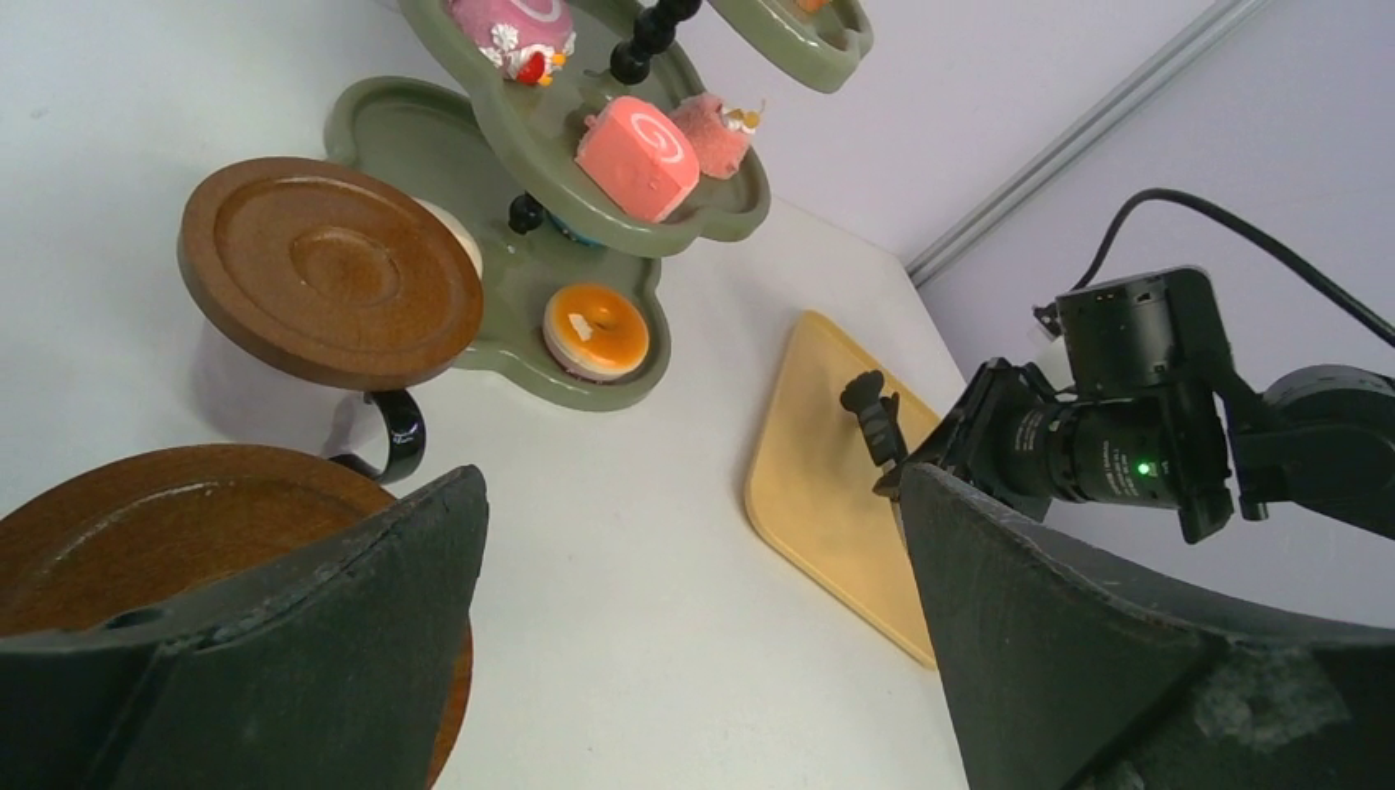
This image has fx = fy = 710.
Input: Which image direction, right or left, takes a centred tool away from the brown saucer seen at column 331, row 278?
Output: right
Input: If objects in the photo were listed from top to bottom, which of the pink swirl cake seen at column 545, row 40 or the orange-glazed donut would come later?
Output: the orange-glazed donut
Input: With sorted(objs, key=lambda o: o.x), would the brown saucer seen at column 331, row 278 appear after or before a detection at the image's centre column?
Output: before
